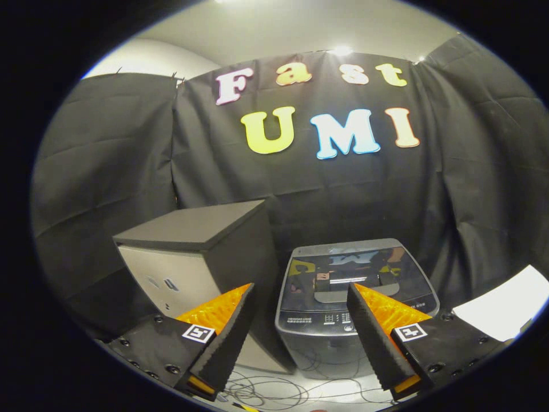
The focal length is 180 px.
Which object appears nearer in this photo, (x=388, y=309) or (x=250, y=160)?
(x=388, y=309)

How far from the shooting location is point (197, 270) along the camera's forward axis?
277 millimetres

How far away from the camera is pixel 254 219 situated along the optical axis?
1.531ft

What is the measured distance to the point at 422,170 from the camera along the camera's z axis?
0.79 meters

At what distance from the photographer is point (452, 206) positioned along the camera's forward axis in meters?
0.64

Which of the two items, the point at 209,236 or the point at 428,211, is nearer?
the point at 209,236

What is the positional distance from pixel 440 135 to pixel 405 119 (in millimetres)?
249

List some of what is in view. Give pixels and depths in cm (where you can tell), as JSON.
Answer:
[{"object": "lid", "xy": [354, 269], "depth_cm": 46.5}, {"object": "cables", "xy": [271, 392]}, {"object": "dark-topped cabinet", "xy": [191, 257], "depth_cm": 27.1}, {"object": "washer", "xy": [322, 305]}]

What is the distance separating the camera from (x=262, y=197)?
1.04 meters

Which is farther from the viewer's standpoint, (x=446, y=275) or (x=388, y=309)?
(x=446, y=275)

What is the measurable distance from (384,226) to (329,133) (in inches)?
26.92

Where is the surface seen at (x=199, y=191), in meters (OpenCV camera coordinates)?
(-0.444, -0.097, 1.013)

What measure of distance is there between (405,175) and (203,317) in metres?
1.10

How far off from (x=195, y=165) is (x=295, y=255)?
2.633 feet

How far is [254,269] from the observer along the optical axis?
16.34 inches

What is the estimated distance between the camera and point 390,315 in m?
0.08

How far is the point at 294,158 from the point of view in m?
0.99

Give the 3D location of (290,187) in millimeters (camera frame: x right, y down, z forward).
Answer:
(88, -114, 1012)
